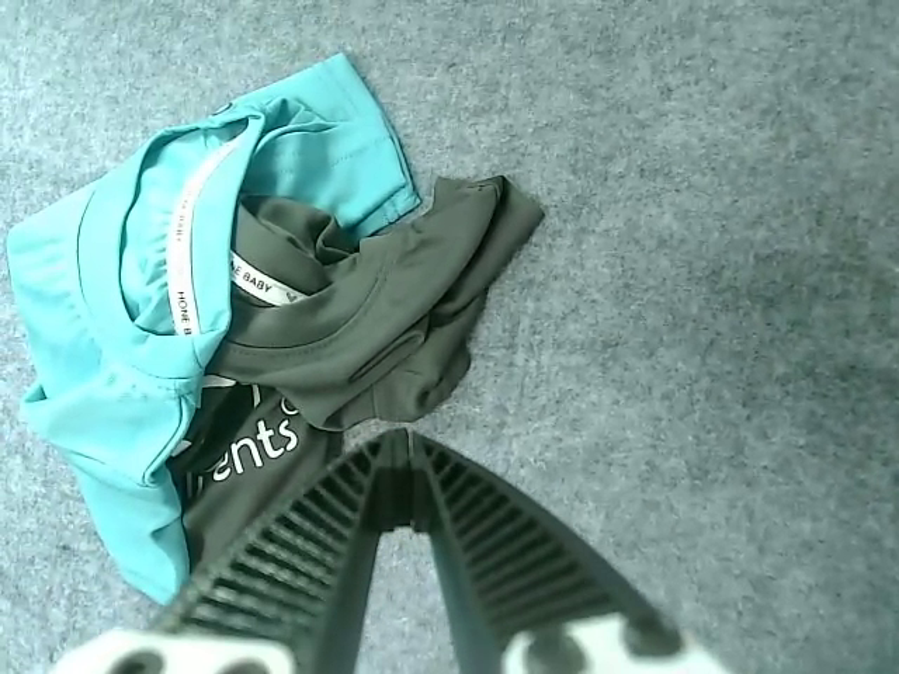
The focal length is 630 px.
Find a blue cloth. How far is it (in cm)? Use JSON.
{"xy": [120, 270], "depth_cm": 27.1}
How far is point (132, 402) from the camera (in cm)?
25.7
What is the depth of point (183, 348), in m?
0.25
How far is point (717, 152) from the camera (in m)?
0.28
